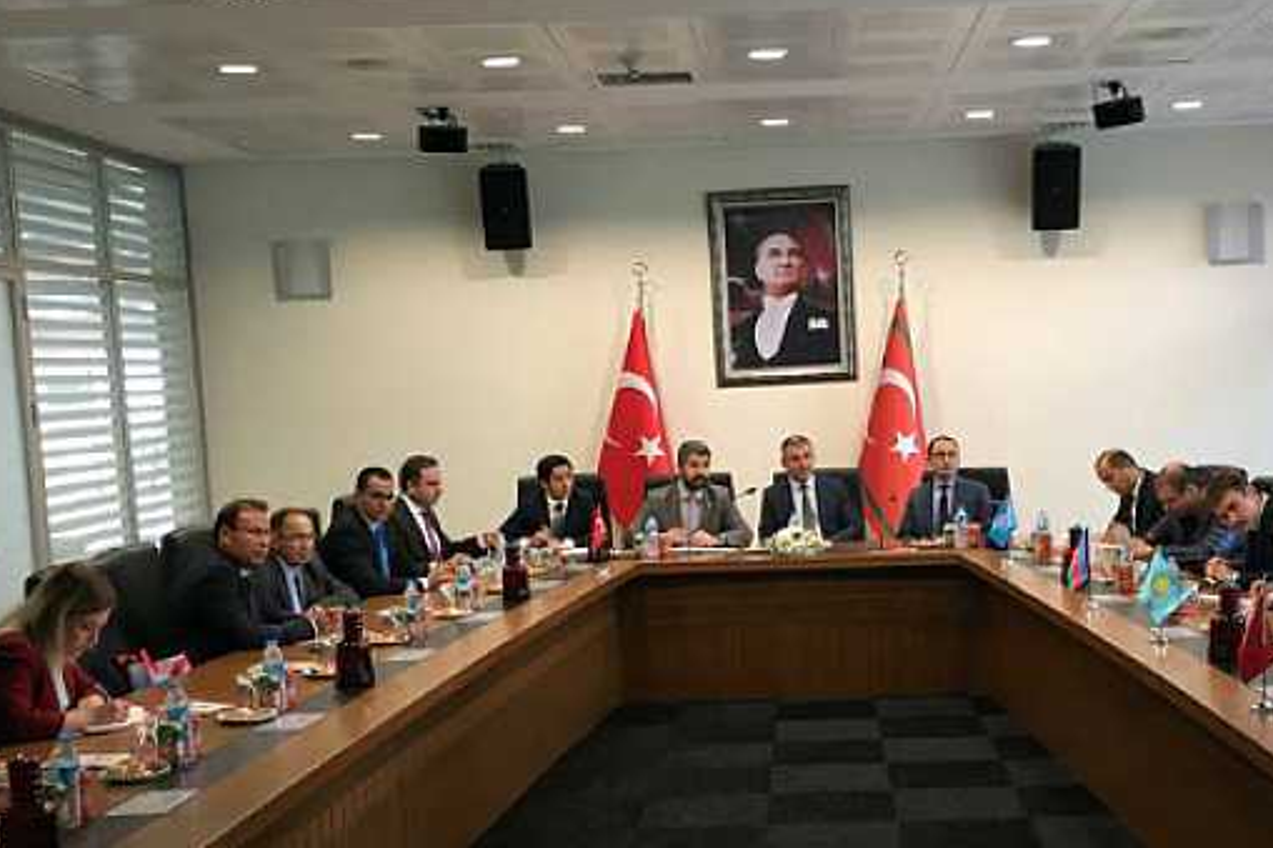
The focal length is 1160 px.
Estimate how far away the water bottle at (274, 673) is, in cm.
295.5
